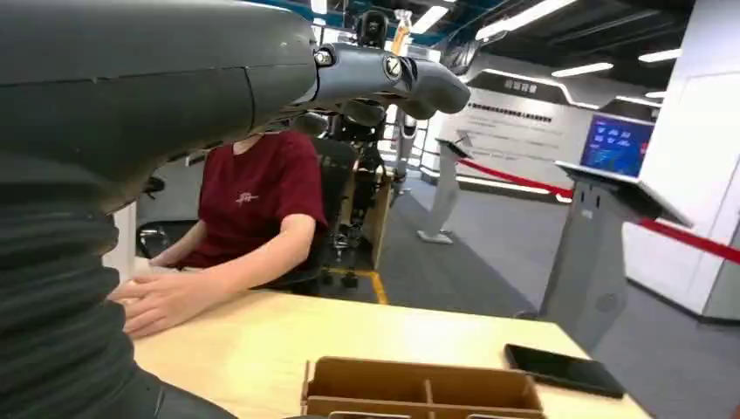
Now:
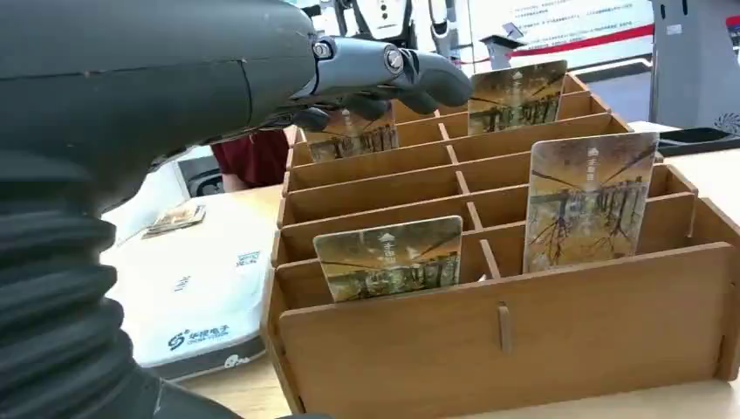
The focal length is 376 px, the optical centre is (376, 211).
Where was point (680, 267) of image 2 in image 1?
out of view
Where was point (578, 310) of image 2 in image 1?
out of view
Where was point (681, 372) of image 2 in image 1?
out of view
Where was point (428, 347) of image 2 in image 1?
out of view
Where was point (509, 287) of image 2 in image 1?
out of view
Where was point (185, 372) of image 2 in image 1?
out of view
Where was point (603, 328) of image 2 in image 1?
out of view
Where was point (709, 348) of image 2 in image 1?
out of view
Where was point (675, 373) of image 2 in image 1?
out of view
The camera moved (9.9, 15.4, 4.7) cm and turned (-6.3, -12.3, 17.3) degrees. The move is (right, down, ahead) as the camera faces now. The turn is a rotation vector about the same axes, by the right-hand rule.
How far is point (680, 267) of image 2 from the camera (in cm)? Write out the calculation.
In image 1: out of view, so can't triangulate
Estimated depth ~ 14.3 cm
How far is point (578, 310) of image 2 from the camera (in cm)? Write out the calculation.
In image 1: out of view, so can't triangulate
Estimated depth ~ 15.0 cm
